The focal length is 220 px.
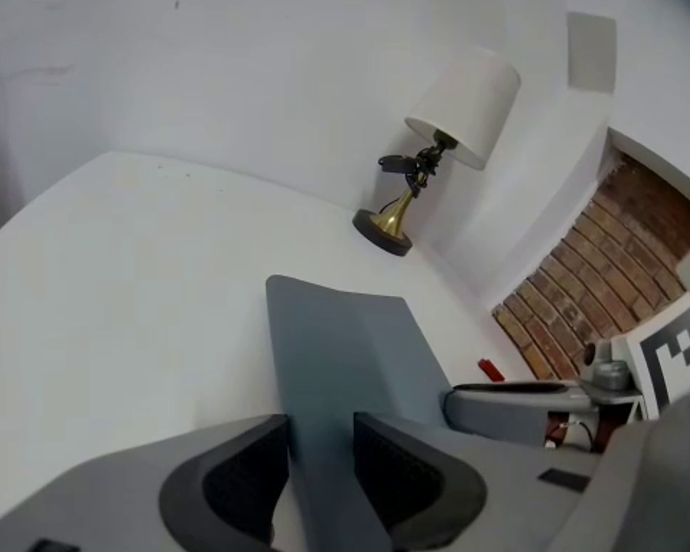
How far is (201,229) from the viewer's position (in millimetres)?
193

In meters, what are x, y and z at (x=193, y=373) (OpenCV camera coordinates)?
(-0.082, 0.052, 0.093)

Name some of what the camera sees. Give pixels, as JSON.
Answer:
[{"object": "lamp", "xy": [443, 135]}]

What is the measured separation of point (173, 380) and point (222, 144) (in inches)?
15.78

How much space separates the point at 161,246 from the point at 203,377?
0.13 meters

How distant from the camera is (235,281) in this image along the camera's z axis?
16.3 centimetres

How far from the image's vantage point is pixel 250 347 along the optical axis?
125 millimetres

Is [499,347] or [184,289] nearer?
[184,289]

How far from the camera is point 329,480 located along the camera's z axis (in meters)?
0.09

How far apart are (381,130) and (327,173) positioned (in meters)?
0.14

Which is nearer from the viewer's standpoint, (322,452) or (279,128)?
(322,452)

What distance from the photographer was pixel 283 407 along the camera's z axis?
11.0 cm

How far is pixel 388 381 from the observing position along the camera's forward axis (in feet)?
0.49

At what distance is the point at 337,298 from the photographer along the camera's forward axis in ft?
0.63

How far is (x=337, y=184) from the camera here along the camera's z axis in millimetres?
457

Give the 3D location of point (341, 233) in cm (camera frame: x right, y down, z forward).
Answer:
(-0.5, -7.1, 36.1)

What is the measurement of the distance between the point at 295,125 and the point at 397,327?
0.38 m

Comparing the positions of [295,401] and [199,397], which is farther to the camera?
[295,401]
